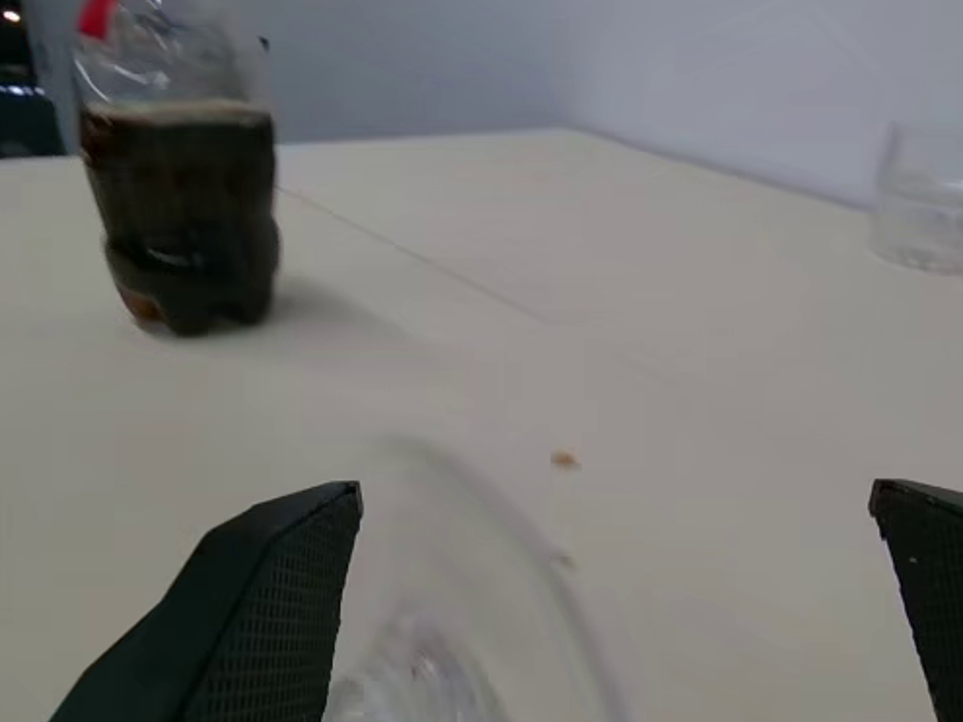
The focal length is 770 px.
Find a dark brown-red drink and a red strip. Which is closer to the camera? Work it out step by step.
Dark brown-red drink: pixel (181, 174), depth ≈ 26.1 cm
Red strip: pixel (94, 18), depth ≈ 23.7 cm
Depths: 23.7 < 26.1
Closer: red strip
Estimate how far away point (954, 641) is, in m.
0.083
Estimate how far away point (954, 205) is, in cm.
44.9
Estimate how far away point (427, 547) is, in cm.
18.6
